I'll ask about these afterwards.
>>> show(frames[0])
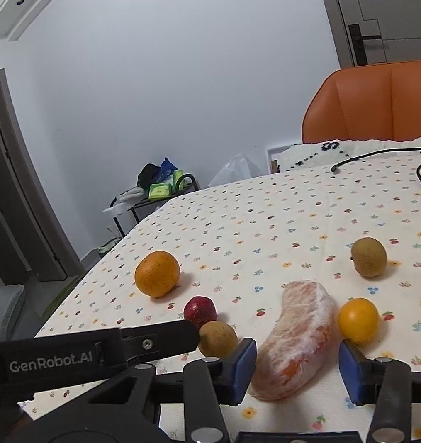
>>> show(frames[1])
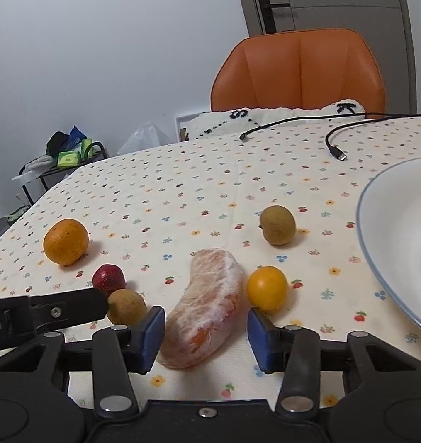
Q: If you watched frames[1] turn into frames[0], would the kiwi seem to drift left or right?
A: Right.
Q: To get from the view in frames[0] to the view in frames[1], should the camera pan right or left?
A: Right.
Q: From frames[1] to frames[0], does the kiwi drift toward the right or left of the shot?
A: Right.
